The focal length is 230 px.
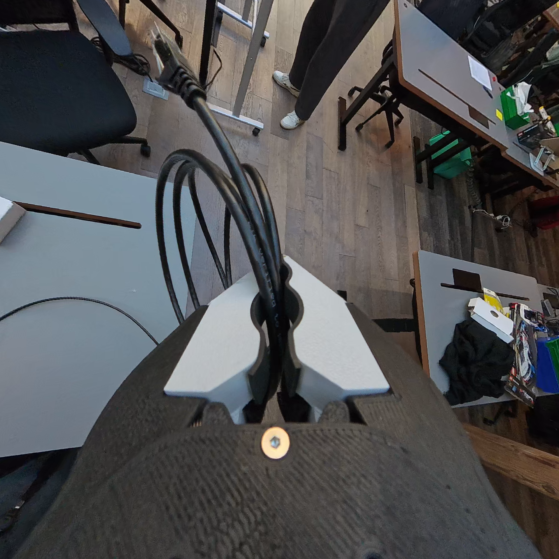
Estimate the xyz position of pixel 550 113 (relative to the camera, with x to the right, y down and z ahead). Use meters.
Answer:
(3.346, -2.040, 2.899)

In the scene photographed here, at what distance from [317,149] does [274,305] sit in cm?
229.1

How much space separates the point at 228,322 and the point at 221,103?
2.177m

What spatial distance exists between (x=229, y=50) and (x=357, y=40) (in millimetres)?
1058

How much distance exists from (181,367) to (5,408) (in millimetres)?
802

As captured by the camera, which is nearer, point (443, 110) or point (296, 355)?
point (296, 355)

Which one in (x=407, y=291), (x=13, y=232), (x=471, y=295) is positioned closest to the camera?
(x=13, y=232)

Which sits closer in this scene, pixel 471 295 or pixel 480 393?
pixel 480 393

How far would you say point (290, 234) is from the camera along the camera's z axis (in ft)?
5.905

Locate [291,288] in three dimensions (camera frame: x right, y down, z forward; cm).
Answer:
(0.5, 0.4, 10.3)

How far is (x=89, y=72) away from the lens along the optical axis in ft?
3.116

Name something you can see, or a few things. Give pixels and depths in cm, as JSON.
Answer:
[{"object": "grey table", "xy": [75, 257], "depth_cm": 63.9}, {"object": "black plug", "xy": [173, 75], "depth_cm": 8.6}, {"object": "cluttered small table", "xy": [439, 302], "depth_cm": 120.1}]

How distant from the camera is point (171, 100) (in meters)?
1.604

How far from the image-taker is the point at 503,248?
10.050 feet

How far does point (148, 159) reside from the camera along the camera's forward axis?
148.0cm

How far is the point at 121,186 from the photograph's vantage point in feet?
2.345

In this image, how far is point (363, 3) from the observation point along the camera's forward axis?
121.9 cm

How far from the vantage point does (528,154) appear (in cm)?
212.5
